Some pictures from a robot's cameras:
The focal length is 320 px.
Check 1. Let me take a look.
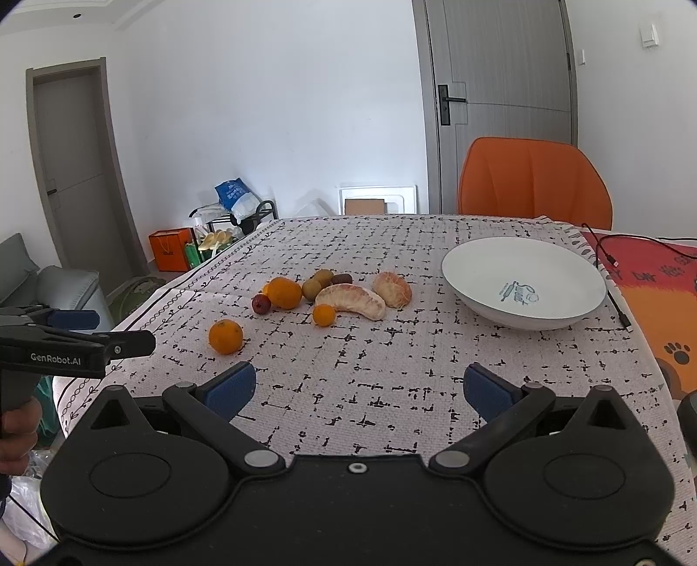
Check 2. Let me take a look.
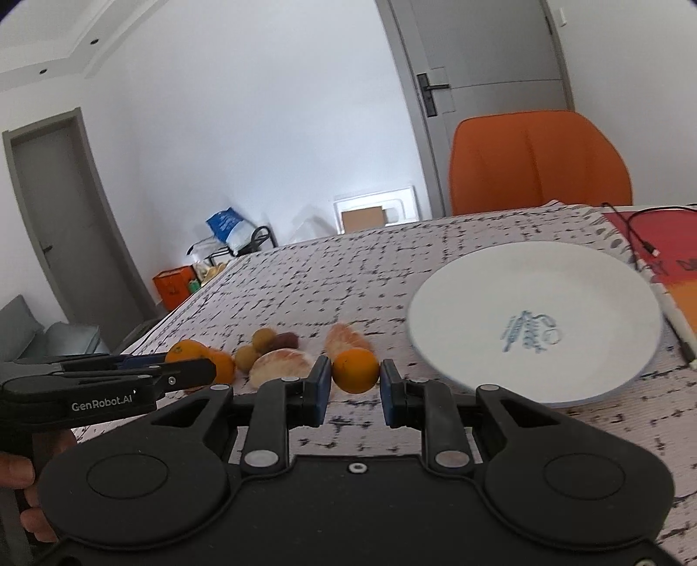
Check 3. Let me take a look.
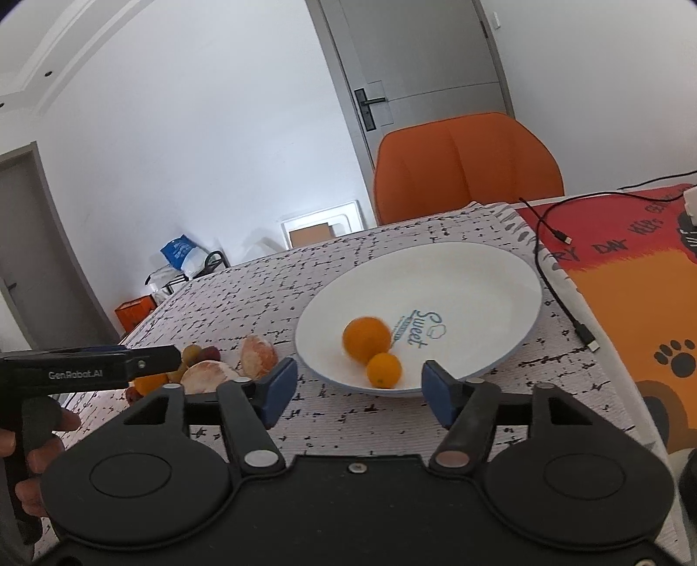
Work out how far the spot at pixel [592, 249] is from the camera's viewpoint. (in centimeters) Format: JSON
{"estimate_cm": 30.9}
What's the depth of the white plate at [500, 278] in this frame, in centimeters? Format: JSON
{"estimate_cm": 26.8}
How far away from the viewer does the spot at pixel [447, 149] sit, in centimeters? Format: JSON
{"estimate_cm": 74.1}
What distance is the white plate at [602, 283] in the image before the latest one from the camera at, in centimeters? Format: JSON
{"estimate_cm": 22.6}
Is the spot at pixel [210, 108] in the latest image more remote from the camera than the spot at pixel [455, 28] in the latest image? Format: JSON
{"estimate": true}
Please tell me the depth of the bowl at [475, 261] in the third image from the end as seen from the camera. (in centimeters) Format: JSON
{"estimate_cm": 40.9}
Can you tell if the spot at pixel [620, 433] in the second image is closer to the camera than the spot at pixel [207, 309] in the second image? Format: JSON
{"estimate": true}
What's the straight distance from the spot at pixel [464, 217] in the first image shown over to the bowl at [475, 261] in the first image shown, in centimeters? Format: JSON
{"estimate_cm": 24.8}
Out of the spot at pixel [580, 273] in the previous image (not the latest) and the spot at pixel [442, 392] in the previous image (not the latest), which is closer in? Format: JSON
{"estimate": "spot at pixel [442, 392] in the previous image (not the latest)"}
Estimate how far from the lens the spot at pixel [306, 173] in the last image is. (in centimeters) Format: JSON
{"estimate_cm": 170.5}
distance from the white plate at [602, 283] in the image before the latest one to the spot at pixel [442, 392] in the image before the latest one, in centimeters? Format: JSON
{"estimate_cm": 23.6}
